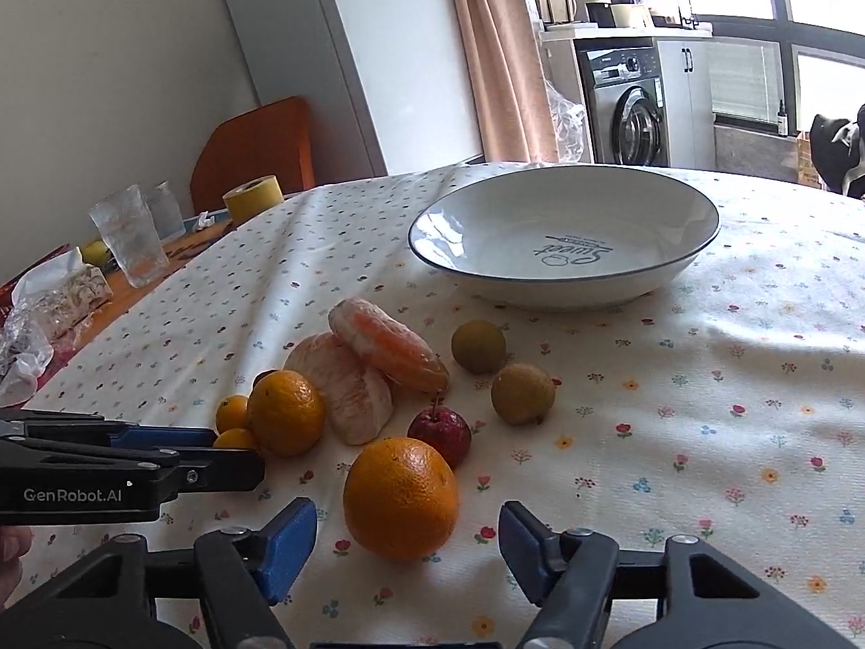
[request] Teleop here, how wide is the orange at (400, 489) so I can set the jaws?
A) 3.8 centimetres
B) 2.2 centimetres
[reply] A
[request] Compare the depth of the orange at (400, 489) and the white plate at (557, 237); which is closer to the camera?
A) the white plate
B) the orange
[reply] B
